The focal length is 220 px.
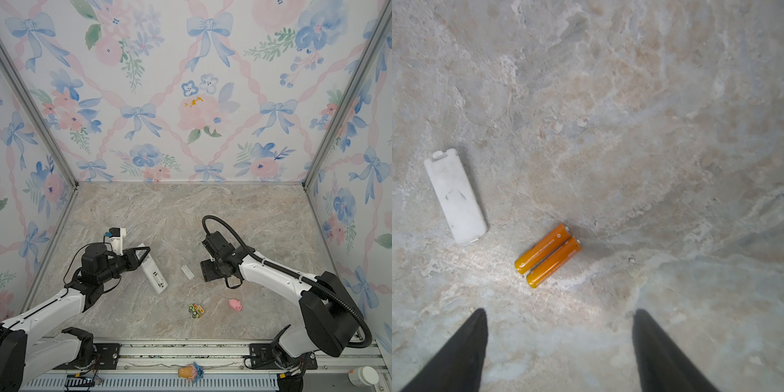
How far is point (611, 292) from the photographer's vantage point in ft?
0.504

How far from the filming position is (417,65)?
0.143m

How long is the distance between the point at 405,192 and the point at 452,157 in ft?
0.165

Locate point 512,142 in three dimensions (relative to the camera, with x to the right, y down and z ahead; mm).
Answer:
(-53, -35, 147)

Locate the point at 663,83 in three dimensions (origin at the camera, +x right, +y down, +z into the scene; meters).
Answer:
(0.047, -0.067, 0.146)

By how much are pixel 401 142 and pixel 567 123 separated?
4.87 inches

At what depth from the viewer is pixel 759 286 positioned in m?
0.154

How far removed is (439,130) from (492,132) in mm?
40

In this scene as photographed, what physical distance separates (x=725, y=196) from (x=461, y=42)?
0.201 m

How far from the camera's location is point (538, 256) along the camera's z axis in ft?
0.466

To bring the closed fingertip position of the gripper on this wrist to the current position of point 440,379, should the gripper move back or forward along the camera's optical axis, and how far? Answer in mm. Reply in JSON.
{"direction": "back", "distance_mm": 38}

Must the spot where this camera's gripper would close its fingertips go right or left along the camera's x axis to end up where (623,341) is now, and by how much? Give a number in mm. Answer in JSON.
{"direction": "right", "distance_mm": 37}

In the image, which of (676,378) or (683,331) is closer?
(676,378)

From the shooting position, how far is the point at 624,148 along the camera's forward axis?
0.148 m

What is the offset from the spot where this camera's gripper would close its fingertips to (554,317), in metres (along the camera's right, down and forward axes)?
(-0.011, 0.030, 0.061)

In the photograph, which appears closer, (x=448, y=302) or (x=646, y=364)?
(x=646, y=364)

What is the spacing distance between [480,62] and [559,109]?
63 mm

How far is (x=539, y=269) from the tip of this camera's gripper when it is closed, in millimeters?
53

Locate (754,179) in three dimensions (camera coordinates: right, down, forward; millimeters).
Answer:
(101, -9, 150)

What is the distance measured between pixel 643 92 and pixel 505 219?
122 mm

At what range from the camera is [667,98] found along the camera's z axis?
14.7cm

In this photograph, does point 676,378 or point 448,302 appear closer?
point 676,378

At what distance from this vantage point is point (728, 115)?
14.8cm

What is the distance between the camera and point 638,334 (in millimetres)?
91

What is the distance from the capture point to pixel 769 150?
0.150 metres
